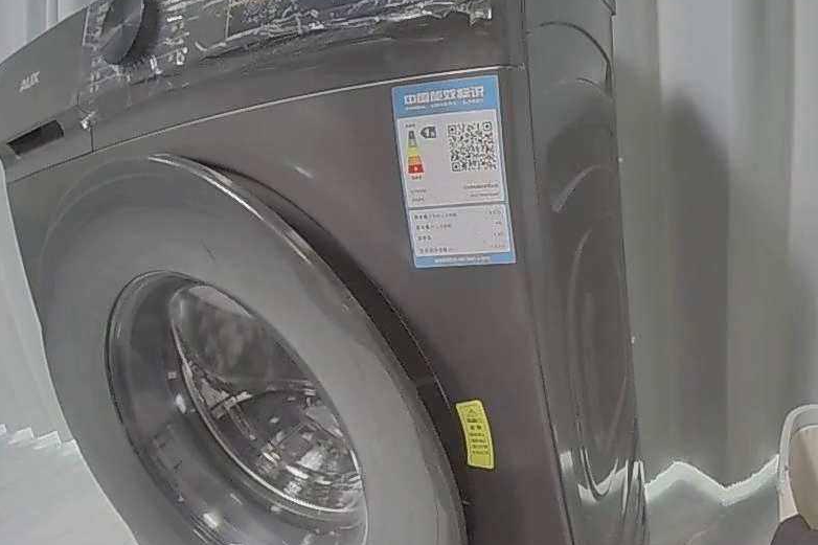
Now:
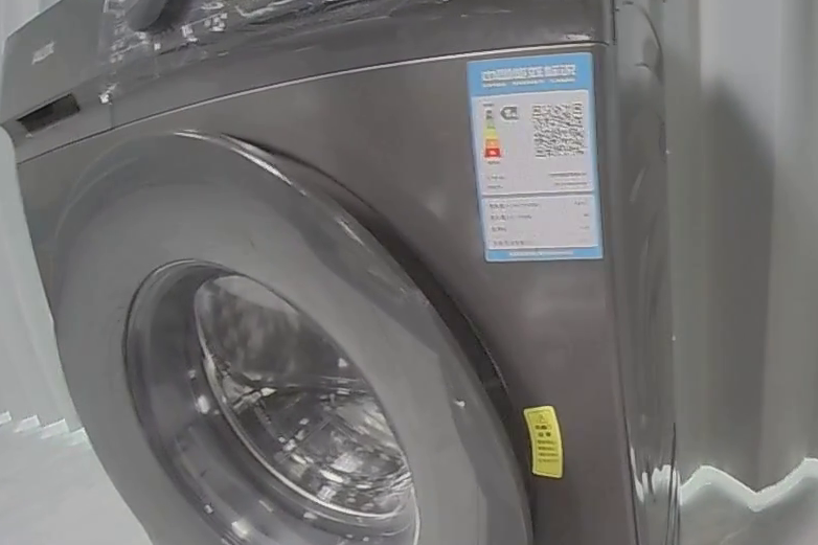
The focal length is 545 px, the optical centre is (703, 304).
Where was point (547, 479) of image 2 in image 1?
[482, 470]
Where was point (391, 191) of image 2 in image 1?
[332, 207]
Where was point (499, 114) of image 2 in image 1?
[420, 134]
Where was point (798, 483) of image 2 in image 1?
[768, 479]
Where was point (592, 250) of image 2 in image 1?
[507, 255]
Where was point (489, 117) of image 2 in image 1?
[411, 137]
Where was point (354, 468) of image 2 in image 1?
[317, 465]
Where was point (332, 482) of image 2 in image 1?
[297, 478]
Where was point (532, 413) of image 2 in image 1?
[464, 408]
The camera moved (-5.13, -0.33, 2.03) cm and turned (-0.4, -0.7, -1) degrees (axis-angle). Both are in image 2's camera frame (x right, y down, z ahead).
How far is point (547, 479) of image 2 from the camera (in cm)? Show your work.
In image 1: (482, 470)
Lens distortion: too large to triangulate
Depth ≈ 35.1 cm
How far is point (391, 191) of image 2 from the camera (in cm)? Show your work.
In image 1: (332, 207)
Lens distortion: too large to triangulate
Depth ≈ 28.3 cm
